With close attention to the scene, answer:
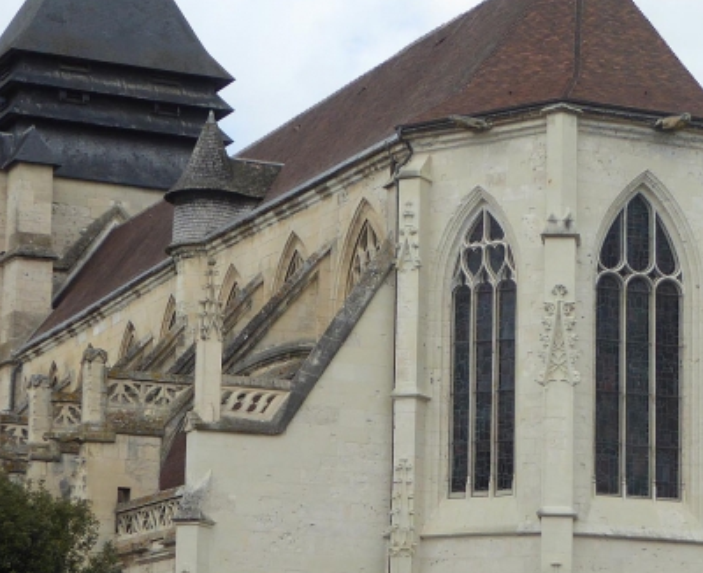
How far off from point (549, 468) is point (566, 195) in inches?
177

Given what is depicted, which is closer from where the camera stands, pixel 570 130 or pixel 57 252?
pixel 570 130

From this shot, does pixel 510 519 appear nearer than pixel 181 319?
Yes

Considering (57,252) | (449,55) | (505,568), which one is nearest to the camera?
(505,568)

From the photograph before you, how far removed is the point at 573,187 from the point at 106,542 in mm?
9999

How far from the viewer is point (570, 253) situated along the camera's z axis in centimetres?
3450

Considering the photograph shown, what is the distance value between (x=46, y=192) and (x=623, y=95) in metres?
31.6

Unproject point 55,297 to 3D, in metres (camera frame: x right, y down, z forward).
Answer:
(-8.68, 0.34, 63.42)

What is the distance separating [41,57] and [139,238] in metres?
8.71

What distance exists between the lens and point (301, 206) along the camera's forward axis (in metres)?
43.2

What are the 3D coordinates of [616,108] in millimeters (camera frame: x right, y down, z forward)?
(4382, -2957, 35524)

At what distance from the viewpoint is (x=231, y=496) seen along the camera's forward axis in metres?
34.9

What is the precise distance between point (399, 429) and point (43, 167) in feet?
102

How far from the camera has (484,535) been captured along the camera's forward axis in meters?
34.2

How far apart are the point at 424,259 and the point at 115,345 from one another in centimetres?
1932

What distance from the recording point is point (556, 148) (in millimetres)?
35018

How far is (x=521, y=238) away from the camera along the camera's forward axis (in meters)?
35.3

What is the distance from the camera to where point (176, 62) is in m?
66.5

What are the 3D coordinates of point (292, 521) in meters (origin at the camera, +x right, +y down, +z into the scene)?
(-0.97, 3.86, 35.30)

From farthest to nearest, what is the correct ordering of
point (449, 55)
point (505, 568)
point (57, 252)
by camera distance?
point (57, 252) → point (449, 55) → point (505, 568)

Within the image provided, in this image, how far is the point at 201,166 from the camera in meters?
47.7

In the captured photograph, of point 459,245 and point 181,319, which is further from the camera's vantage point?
point 181,319

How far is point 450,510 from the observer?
3501cm
